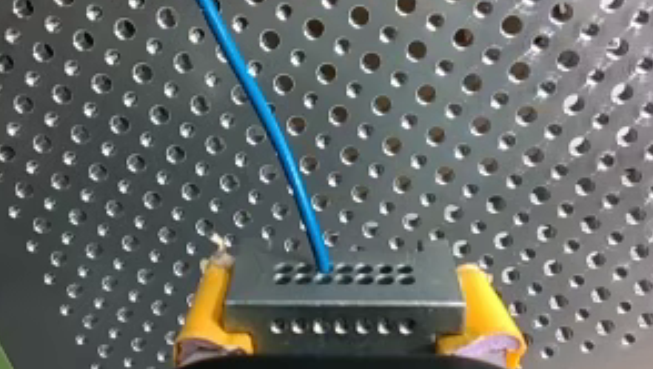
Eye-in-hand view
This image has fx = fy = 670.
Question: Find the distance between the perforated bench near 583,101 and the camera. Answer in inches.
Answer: 11.4 in

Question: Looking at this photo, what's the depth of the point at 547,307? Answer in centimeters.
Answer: 33.4 cm

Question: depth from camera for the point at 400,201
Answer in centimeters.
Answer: 31.6 cm

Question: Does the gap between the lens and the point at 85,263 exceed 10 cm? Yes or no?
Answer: yes

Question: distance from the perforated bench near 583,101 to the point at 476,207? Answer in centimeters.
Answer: 6.7 cm

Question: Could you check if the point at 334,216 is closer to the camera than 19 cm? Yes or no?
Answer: no

